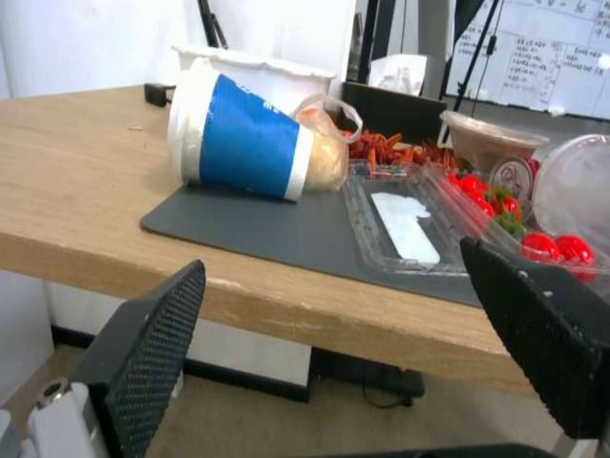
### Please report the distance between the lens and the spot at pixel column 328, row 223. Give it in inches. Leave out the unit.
11.1

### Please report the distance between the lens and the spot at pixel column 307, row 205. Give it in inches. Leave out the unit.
12.1

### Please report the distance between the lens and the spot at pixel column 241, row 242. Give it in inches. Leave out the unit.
9.1

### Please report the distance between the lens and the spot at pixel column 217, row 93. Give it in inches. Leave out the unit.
10.5

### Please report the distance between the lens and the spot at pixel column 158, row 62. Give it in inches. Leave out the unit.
31.2

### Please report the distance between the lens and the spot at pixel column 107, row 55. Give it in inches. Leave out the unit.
31.3

